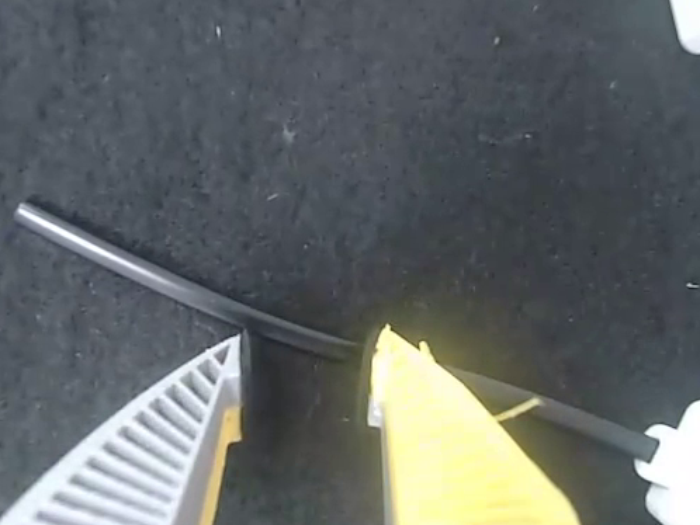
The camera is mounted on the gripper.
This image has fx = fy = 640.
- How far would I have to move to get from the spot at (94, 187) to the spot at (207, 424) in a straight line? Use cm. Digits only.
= 5.3
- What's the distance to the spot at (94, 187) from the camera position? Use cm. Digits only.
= 12.0
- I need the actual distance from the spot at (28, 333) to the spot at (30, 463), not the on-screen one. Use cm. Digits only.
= 2.6
